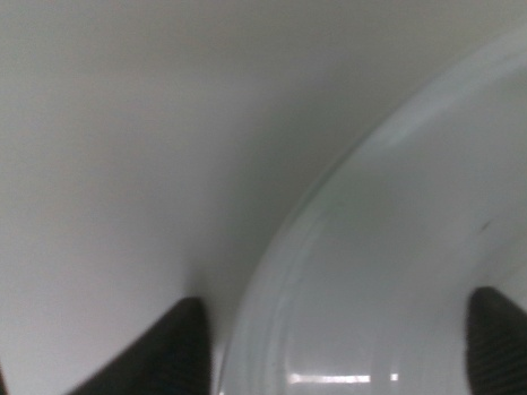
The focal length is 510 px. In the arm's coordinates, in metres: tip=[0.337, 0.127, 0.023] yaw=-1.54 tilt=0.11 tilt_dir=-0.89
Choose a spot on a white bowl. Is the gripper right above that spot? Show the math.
White bowl: at (510, 190)
Where the gripper would land: (342, 310)
Offset right in the picture ≈ 0.042 m
Offset up in the picture ≈ 0.028 m
Picture right, in the arm's axes = (cos(yaw), sin(yaw)) = (cos(-1.54), sin(-1.54)) = (0.031, -1.000)
Picture up, in the arm's axes = (-sin(yaw), cos(yaw)) = (1.000, 0.031)
Move = offset right × picture right + offset up × picture up = 0.042 × (0.031, -1.000) + 0.028 × (1.000, 0.031) = (0.029, -0.041) m
New position = tip + move = (0.337, 0.127) + (0.029, -0.041) = (0.366, 0.086) m
Length of the move = √(0.029² + (-0.041)²) = 0.050 m
Lined up (within 0.02 m)? 0.050 ≥ 0.02, so no
